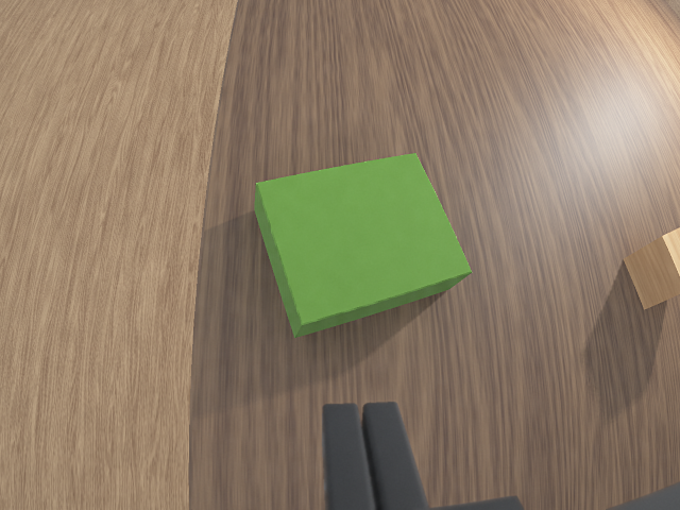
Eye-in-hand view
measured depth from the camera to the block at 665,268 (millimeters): 300
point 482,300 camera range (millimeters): 295
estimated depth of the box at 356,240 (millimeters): 252
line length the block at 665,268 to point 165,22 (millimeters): 1563
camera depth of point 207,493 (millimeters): 211
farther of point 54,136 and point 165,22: point 165,22
